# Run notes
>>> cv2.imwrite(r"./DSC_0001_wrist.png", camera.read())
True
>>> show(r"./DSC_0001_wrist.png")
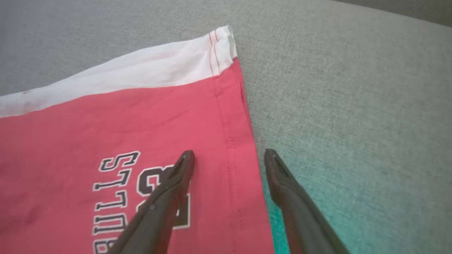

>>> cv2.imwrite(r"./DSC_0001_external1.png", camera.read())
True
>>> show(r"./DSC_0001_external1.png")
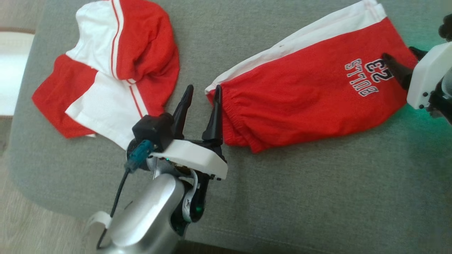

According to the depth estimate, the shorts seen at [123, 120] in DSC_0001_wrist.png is 11.9 cm from the camera.
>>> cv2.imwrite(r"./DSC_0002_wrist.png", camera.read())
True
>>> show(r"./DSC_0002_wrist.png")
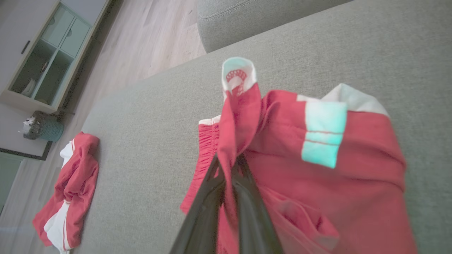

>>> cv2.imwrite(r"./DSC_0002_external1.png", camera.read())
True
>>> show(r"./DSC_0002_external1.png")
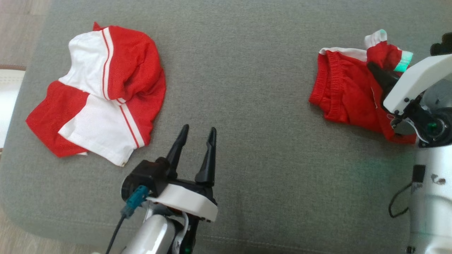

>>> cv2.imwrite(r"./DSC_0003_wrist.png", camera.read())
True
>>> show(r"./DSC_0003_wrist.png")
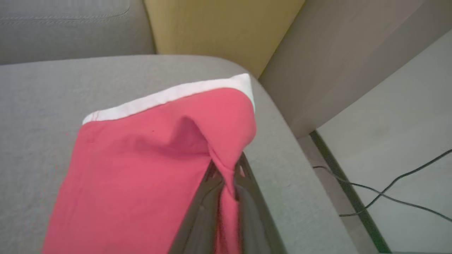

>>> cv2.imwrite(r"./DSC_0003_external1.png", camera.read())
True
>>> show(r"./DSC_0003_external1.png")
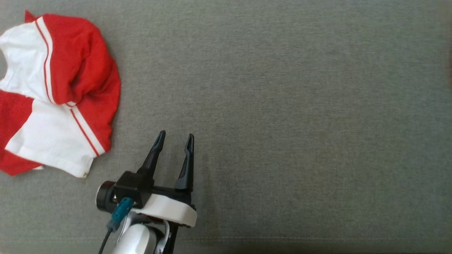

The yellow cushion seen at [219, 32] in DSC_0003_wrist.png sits 34.5 cm from the camera.
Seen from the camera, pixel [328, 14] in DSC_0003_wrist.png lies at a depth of 35.6 cm.
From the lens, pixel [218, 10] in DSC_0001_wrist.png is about 15.2 cm away.
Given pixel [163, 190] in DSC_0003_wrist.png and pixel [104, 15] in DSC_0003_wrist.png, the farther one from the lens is pixel [104, 15] in DSC_0003_wrist.png.
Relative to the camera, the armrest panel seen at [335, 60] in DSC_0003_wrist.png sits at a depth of 37.1 cm.
